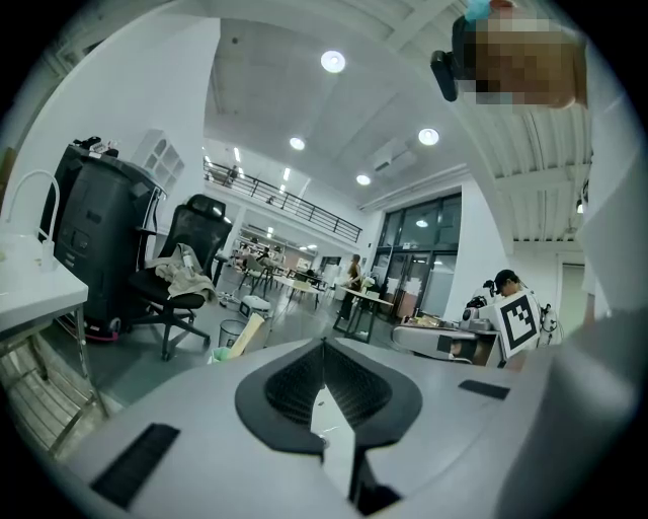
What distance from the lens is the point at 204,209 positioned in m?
1.096

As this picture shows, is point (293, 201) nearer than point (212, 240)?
No

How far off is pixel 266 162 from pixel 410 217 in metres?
6.126

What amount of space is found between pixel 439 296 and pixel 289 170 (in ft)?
22.999

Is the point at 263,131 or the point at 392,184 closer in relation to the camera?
the point at 263,131

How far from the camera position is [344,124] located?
3884 mm

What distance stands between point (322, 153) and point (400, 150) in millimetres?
2840

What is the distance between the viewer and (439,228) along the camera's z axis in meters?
4.014

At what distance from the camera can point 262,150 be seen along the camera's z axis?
5.154 m

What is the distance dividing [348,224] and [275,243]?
3275 mm

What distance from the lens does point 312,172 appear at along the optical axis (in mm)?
5989

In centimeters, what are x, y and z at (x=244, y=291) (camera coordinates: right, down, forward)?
(-158.1, 63.0, 281.3)

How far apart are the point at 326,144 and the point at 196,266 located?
5792 mm

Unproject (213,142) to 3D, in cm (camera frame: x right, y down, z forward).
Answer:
(-455.7, -483.6, 452.8)

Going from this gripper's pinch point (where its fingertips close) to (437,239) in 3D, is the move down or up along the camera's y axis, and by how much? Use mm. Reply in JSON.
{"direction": "up", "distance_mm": 661}

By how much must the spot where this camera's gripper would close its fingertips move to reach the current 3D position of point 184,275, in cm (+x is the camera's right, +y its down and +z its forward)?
(-90.1, 4.6, 67.0)

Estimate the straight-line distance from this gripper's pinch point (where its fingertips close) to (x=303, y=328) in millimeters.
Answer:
2332

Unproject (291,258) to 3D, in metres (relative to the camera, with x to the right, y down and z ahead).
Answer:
(-1.380, -0.034, 6.318)

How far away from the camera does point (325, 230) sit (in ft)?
20.274

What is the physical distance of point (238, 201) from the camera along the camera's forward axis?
490.7 cm

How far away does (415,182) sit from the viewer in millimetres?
4309

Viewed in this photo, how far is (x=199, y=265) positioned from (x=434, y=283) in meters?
4.970

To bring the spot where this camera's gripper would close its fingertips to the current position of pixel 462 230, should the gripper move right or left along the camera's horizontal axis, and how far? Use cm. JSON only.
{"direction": "right", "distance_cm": 343.4}

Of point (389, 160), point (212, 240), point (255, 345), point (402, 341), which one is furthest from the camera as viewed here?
point (389, 160)

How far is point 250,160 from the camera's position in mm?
5357

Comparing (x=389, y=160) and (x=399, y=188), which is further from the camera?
(x=399, y=188)

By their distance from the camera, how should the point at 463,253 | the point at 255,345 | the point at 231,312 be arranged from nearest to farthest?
the point at 255,345, the point at 231,312, the point at 463,253
